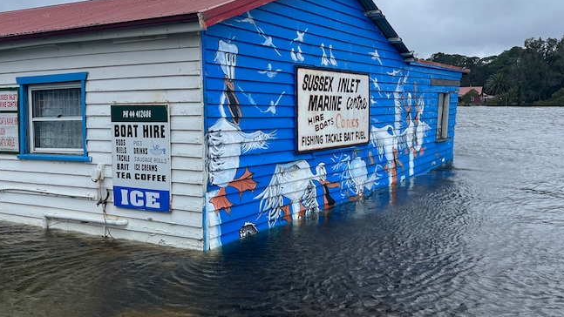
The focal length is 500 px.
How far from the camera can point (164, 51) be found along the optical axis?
624 centimetres

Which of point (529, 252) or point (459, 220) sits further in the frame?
point (459, 220)

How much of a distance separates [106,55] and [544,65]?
262 ft

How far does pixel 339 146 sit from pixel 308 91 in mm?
1474

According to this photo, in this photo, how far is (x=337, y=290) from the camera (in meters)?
5.15

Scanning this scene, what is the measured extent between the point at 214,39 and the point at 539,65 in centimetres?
7978

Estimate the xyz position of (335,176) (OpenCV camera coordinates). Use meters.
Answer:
(1.00, 0.33, 9.34)

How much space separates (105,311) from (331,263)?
8.59 ft

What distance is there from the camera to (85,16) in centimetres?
787

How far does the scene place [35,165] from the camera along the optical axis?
7.56m

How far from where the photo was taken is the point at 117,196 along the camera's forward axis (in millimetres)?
6783

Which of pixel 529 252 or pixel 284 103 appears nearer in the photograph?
pixel 529 252

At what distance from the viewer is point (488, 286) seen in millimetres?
5239

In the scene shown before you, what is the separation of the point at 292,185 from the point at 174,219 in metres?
2.27

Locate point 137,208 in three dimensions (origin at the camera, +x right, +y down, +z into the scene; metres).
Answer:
(-1.90, 0.65, 6.66)

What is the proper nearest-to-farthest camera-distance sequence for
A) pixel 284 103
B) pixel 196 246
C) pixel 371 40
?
pixel 196 246 → pixel 284 103 → pixel 371 40

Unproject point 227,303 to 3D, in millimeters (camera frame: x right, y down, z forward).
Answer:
(-514, 1365, 4783)

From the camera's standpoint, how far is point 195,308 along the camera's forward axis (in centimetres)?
466

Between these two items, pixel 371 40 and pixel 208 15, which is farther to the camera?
pixel 371 40

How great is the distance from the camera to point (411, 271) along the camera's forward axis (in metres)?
5.77

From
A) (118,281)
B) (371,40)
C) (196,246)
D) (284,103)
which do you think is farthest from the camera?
(371,40)

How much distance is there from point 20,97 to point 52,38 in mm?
1267

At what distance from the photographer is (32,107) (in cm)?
760
